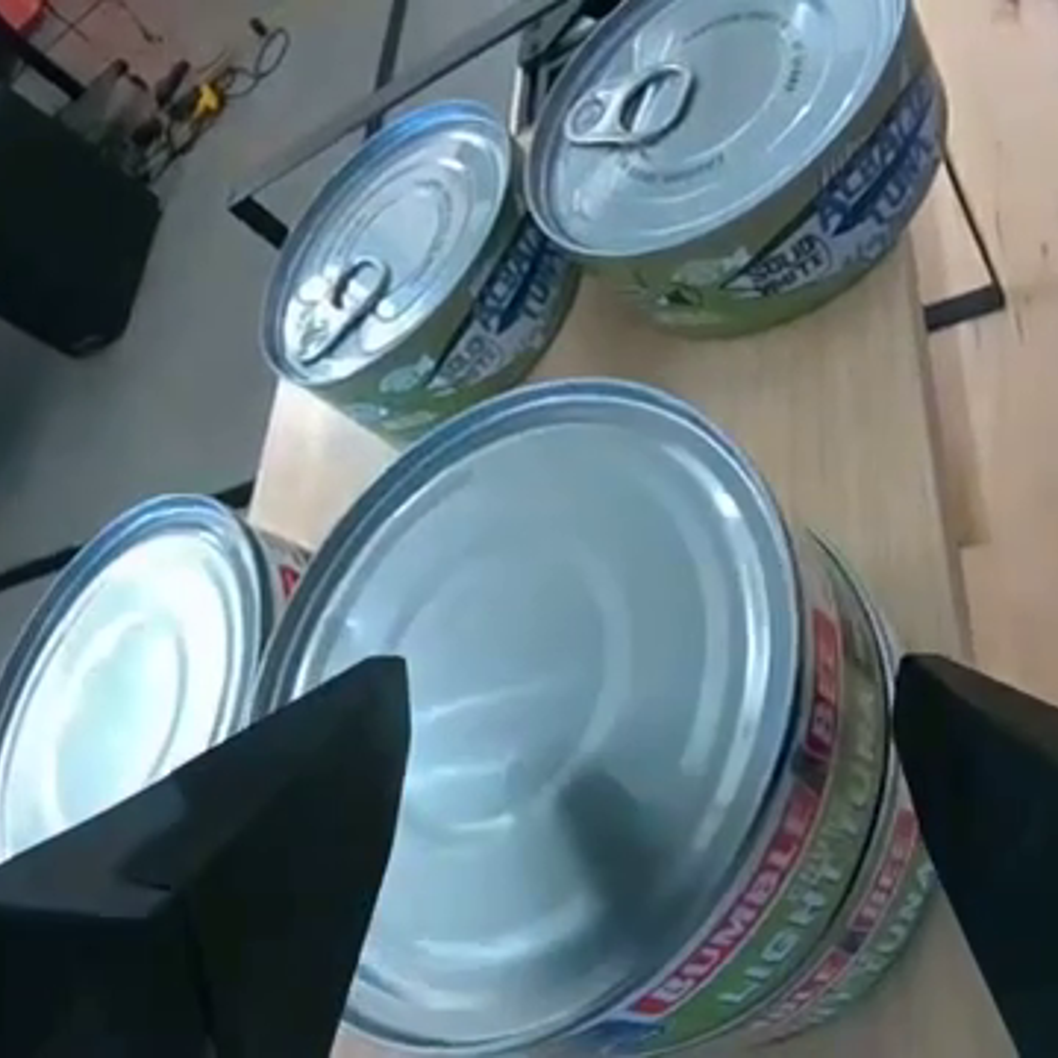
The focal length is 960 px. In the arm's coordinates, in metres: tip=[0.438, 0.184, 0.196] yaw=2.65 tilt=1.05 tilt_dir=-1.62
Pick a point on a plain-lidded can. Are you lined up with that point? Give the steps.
Plain-lidded can: pixel (545, 662)
Spot straight below the gripper: (664, 703)
Offset right in the image ≈ -0.014 m
Offset up in the image ≈ 0.006 m
Image right, in the arm's axes = (cos(yaw), sin(yaw)) = (cos(2.65), sin(2.65)) = (-0.882, 0.472)
Image up, in the arm's axes = (-sin(yaw), cos(yaw)) = (-0.472, -0.882)
Move = offset right × image right + offset up × image up = -0.014 × (-0.882, 0.472) + 0.006 × (-0.472, -0.882) = (0.010, -0.012) m
New position = tip + move = (0.438, 0.184) + (0.010, -0.012) = (0.448, 0.172) m
Distance to move = √(0.010² + (-0.012)²) = 0.016 m
Lined up (within 0.02 m)? 0.016 < 0.02, so yes
